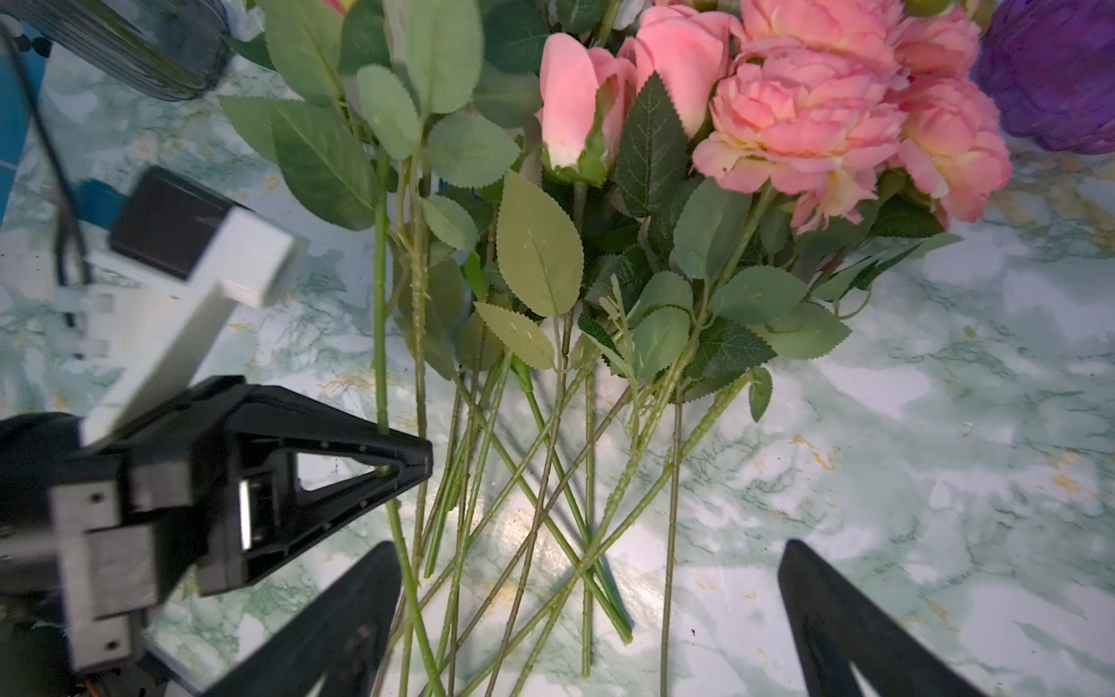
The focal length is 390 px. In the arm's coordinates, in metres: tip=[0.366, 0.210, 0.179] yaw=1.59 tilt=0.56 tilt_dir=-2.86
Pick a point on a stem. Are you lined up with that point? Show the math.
Stem: at (675, 480)
Going straight down, the gripper lands at: (621, 443)
Offset right in the image ~ 0.034 m
Offset up in the image ~ -0.016 m
Image right, in the arm's axes = (cos(yaw), sin(yaw)) = (cos(1.59), sin(1.59)) = (-0.019, 1.000)
Image up, in the arm's axes = (-sin(yaw), cos(yaw)) = (-1.000, -0.019)
Move = offset right * image right + offset up * image up = 0.034 * (-0.019, 1.000) + (-0.016) * (-1.000, -0.019) = (0.015, 0.034) m
Goal = tip + move = (0.366, 0.210) + (0.015, 0.034) = (0.381, 0.244) m
Distance to move = sqrt(0.015**2 + 0.034**2) = 0.037 m
Lined up (within 0.02 m)? 0.037 >= 0.02, so no
